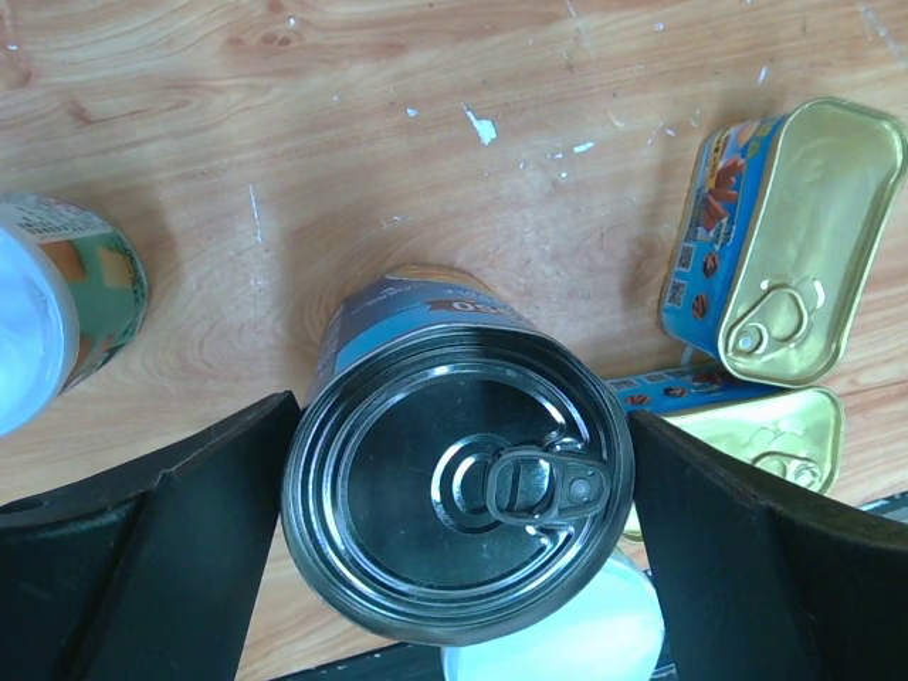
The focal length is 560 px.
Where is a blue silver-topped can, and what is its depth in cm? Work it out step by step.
Pixel: (461, 490)
Edge pixels: (301, 420), (624, 522)
Apparent size = √((624 - 301)² + (522 - 420)²) = 339 px
True size ≈ 7.8 cm
Distance from the camera = focal length · true size / apparent size = 560 · 7.8 / 339 = 12.9 cm
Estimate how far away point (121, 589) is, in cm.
7.4
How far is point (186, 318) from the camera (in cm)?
21.6
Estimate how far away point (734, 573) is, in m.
0.088
